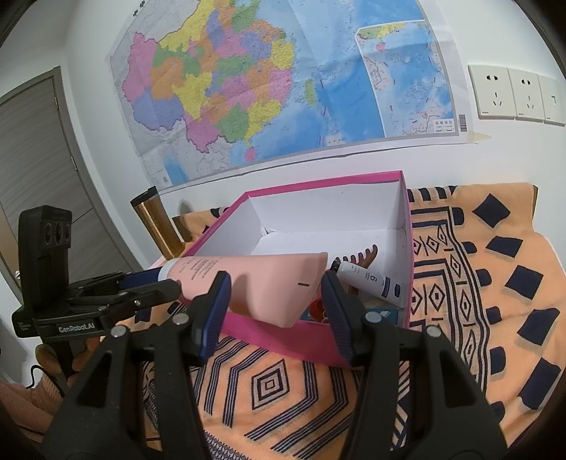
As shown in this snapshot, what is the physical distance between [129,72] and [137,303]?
2.465ft

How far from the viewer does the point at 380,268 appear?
11.03 inches

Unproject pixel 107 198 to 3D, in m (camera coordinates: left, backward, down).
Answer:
(1.093, -1.112, -0.155)

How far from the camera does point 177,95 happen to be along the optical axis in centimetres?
44.6

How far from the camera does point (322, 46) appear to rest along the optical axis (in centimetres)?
25.8

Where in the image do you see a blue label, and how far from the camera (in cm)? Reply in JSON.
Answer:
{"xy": [368, 279], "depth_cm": 22.8}

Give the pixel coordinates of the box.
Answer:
(406, 226)

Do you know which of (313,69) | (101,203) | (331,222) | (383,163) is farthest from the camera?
(101,203)

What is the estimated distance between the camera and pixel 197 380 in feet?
0.720

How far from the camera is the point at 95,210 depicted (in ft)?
3.490

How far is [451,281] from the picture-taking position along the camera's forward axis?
206 mm

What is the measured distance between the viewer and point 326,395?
6.47 inches

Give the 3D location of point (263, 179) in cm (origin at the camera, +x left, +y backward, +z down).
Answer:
(2.6, -47.4, -9.4)

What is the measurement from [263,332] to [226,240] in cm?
21.1

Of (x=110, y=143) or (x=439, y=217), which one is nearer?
(x=439, y=217)

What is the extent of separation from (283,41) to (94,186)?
1416mm

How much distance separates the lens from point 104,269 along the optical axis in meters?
1.102

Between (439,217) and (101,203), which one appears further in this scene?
(101,203)

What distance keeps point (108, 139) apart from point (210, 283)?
1.063 metres
